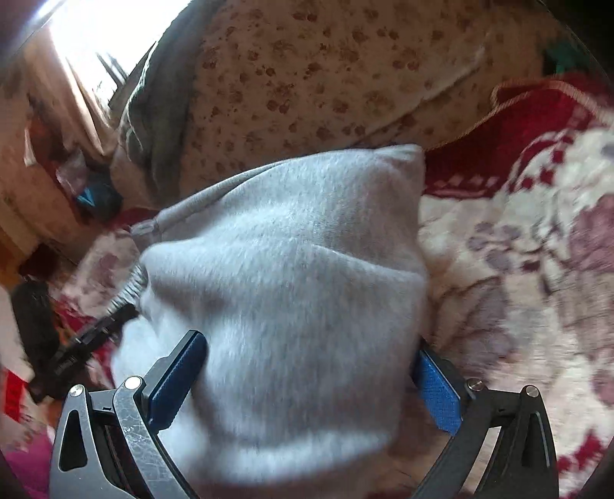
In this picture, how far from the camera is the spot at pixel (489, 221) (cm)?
20.2 cm.
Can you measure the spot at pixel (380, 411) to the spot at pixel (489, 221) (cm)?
24.2 cm.
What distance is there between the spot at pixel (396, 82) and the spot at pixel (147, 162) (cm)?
71.4 cm.
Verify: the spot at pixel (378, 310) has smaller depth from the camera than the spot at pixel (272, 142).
Yes.
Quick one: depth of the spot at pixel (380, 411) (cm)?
7.8 cm.
